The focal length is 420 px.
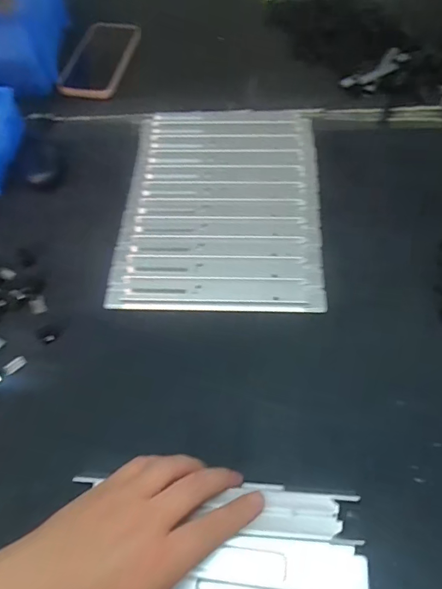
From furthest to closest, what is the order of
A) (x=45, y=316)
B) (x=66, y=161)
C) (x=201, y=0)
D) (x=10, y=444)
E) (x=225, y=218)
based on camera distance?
(x=201, y=0), (x=66, y=161), (x=225, y=218), (x=45, y=316), (x=10, y=444)

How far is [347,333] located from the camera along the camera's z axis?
0.389m

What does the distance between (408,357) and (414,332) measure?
0.089ft

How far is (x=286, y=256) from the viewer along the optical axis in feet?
1.416

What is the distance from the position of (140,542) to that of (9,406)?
200mm

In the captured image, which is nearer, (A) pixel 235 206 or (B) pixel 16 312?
(B) pixel 16 312

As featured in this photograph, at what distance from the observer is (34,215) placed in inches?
19.26

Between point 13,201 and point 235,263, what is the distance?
11.27 inches

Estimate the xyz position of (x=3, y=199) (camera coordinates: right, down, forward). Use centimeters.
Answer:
(-26.2, -11.4, 50.9)

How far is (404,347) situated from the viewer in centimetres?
38.1

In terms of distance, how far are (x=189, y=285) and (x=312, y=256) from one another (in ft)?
0.434

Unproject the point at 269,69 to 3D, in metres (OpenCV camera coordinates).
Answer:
(0.072, -0.333, 0.621)

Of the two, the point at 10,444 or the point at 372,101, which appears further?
the point at 372,101

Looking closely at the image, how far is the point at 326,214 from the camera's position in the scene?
0.472 meters

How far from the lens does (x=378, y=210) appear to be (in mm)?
471

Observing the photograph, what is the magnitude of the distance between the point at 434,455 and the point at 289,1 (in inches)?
27.61

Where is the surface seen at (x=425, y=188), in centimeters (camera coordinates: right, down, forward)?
(24.1, -12.5, 49.1)

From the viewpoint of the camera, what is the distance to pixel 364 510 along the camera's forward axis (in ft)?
1.065

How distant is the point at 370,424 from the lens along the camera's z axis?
1.151ft

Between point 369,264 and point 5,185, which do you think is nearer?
point 369,264

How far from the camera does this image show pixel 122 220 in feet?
1.568

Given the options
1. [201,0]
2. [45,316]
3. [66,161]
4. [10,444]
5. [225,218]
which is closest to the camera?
[10,444]

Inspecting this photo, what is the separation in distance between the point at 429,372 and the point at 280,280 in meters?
0.158
